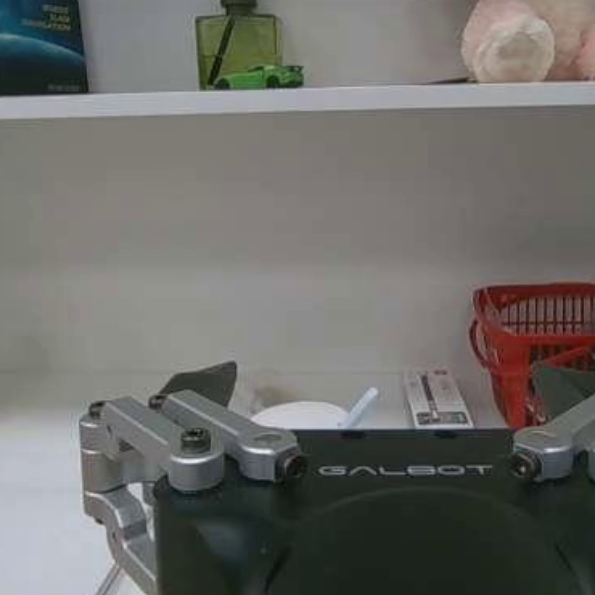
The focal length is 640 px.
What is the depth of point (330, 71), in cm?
73.8
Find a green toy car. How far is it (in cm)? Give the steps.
Pixel: (266, 76)
Edges: (219, 77), (303, 77)
Size in pixels = 303 − 219 = 84 px
Actual size ≈ 7.2 cm
Depth = focal length × actual size ÷ size in pixels = 640 × 7.2 ÷ 84 = 54.9 cm
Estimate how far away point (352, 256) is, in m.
0.775
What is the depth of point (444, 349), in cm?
78.9
